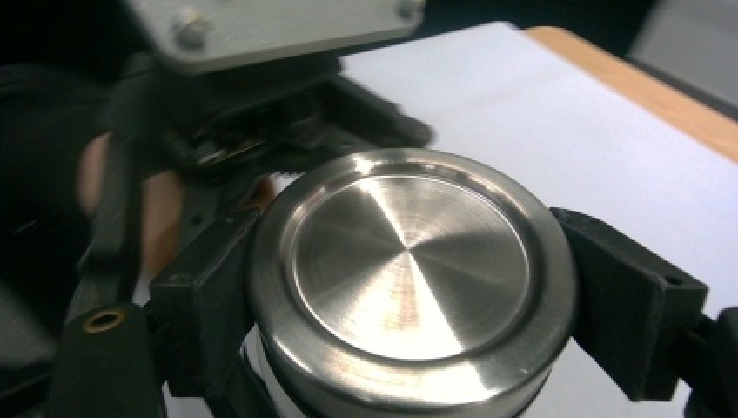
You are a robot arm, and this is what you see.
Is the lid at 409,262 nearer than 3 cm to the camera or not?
no
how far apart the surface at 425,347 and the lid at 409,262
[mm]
approximately 18 mm
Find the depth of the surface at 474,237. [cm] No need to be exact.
approximately 8 cm
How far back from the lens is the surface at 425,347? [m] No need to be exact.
approximately 0.07 m
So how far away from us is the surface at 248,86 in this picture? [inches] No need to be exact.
approximately 4 in
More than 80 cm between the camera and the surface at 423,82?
no
